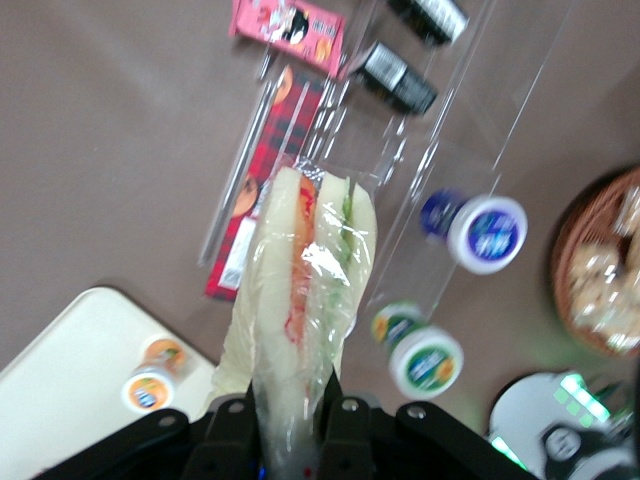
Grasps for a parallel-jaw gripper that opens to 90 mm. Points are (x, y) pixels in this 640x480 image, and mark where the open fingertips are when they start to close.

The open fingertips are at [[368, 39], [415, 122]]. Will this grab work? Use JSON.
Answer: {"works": true}

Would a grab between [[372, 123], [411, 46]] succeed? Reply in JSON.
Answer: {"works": true}

